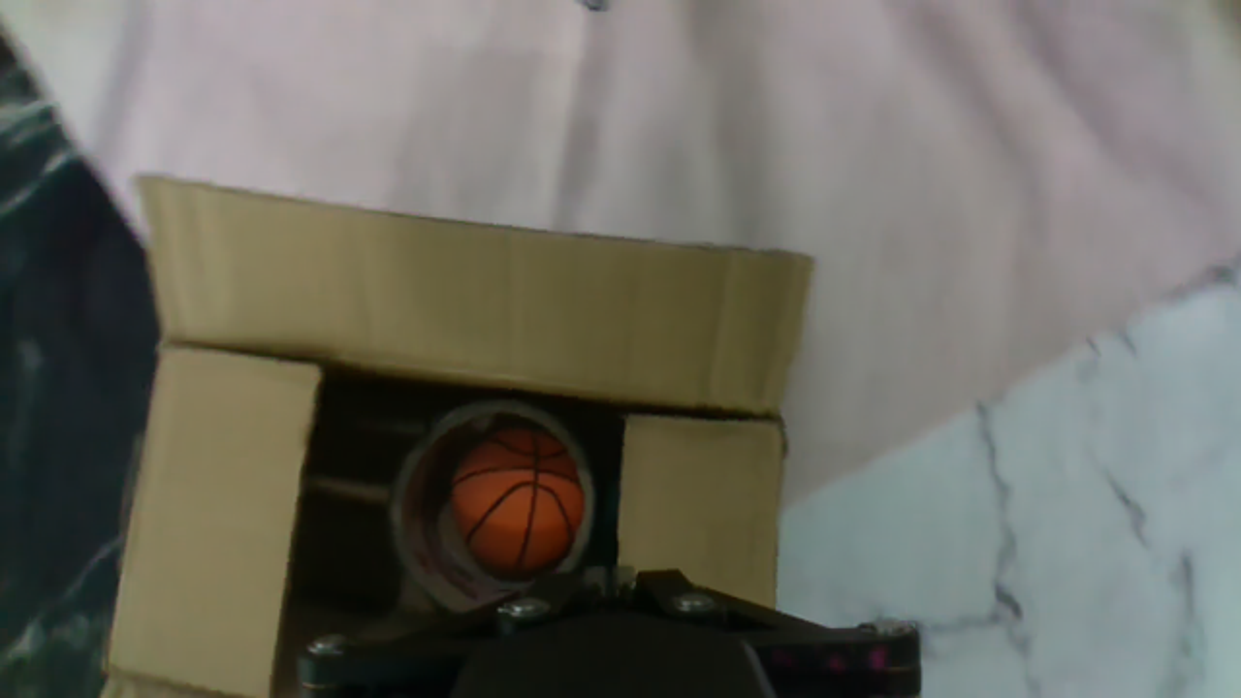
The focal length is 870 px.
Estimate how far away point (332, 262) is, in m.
0.26
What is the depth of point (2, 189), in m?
0.43
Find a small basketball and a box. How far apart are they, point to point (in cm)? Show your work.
Small basketball: at (518, 501), depth ≈ 35.8 cm
Box: at (320, 297), depth ≈ 27.0 cm
Gap in the image plane ≈ 9.3 cm
Depth gap = 35.8 - 27.0 = 8.8 cm
Distance = √(gap in the image plane² + depth gap²) = √(9.3² + 8.8²) = 12.8 cm
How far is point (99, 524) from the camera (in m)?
0.42
